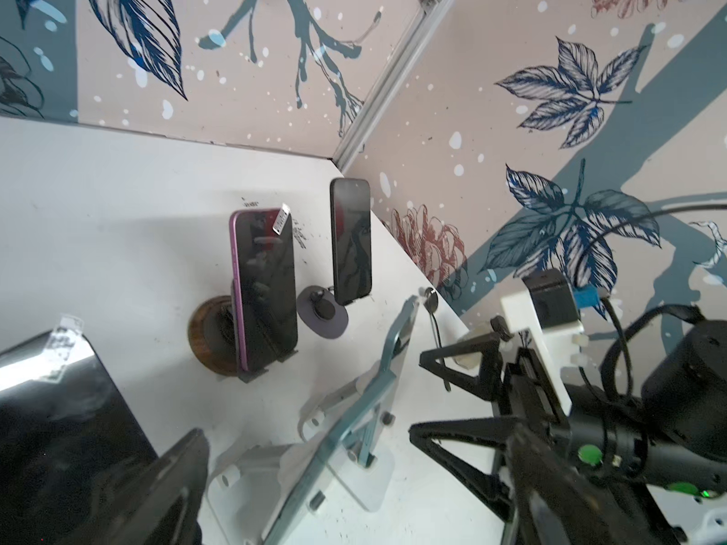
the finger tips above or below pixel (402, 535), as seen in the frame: Above.
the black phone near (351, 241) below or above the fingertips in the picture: Above.
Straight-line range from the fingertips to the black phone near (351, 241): 12.1 inches.
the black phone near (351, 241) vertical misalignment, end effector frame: 2.4 inches down.
